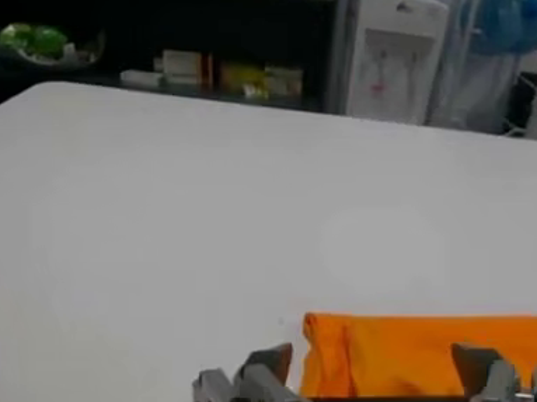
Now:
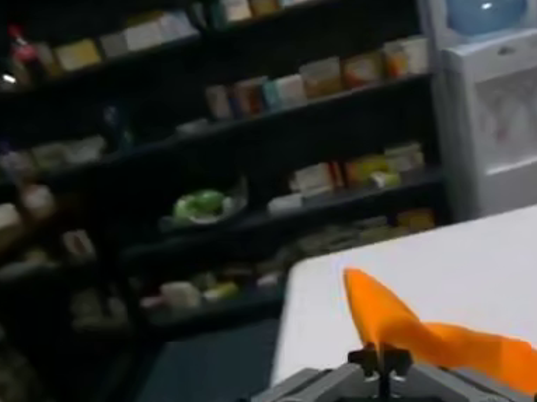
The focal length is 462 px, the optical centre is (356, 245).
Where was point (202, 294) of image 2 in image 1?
hidden
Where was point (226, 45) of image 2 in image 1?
out of view
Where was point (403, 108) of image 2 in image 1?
[298, 30]
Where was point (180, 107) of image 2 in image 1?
out of view
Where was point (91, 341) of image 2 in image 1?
out of view
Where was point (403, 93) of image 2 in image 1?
[301, 13]
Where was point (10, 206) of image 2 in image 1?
out of view
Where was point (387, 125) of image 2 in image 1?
[278, 41]
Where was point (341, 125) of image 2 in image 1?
[229, 21]
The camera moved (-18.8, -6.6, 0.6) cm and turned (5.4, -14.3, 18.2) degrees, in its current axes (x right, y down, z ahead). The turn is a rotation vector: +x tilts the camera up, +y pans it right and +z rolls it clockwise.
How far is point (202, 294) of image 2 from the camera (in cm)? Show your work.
Match in image 1: hidden, so can't triangulate
Depth by eye ≈ 202.6 cm
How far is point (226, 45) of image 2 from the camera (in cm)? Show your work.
Match in image 1: out of view, so can't triangulate
Depth by eye ≈ 177.8 cm
